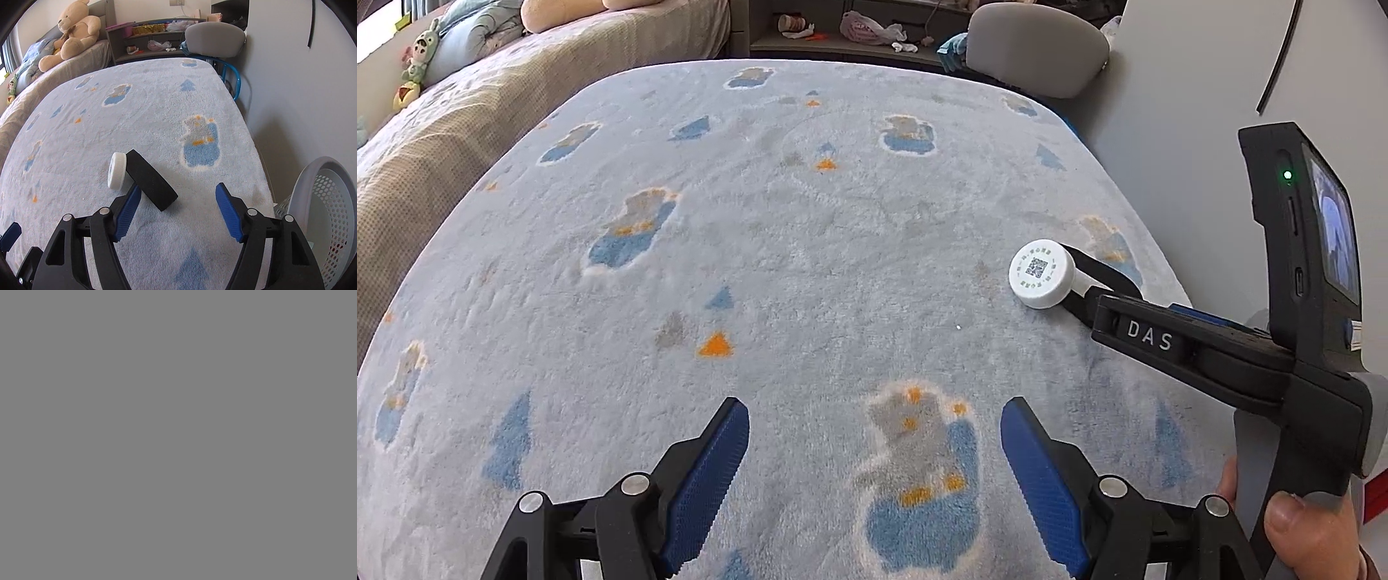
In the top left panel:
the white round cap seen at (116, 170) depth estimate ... 0.114 m.
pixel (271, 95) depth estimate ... 0.480 m.
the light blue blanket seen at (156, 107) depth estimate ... 0.216 m.
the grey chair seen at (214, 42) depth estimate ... 0.572 m.
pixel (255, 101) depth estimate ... 0.631 m.
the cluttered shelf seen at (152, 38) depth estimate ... 1.020 m.
